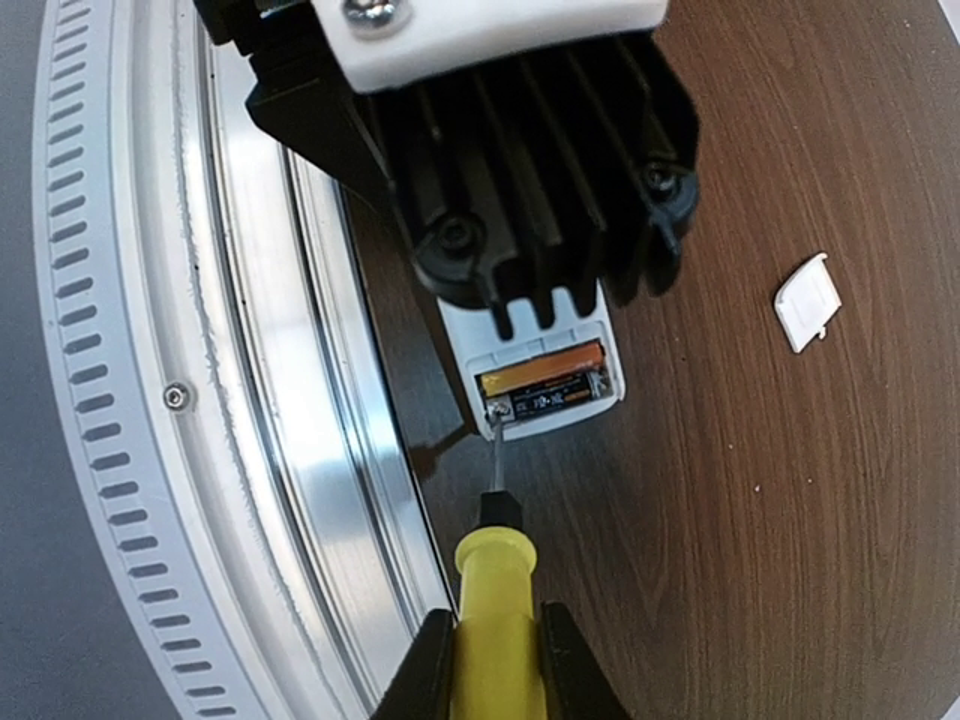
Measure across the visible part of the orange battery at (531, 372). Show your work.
Real size ≈ 4.3 cm
Edge pixels: (481, 387), (603, 352)
Size in the image = √((603 − 481)² + (387 − 352)²) = 127 px
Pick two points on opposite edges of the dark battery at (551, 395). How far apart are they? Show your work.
Real size ≈ 2.8 cm
Edge pixels: (513, 406), (589, 385)
Size in the image = √((589 − 513)² + (406 − 385)²) = 79 px
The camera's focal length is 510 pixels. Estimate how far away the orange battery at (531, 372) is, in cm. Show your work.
Depth = focal length × real size ÷ size in the image = 510 × 4.3 ÷ 127 = 17.3 cm
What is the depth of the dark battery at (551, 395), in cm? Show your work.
Depth = focal length × real size ÷ size in the image = 510 × 2.8 ÷ 79 = 18.1 cm
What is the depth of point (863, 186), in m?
0.252
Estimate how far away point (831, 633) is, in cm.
24.2
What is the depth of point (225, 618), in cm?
16.0
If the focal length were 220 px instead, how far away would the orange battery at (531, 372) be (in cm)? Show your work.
Depth = focal length × real size ÷ size in the image = 220 × 4.3 ÷ 127 = 7.4 cm
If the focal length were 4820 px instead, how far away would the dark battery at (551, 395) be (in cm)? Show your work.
Depth = focal length × real size ÷ size in the image = 4820 × 2.8 ÷ 79 = 170.8 cm
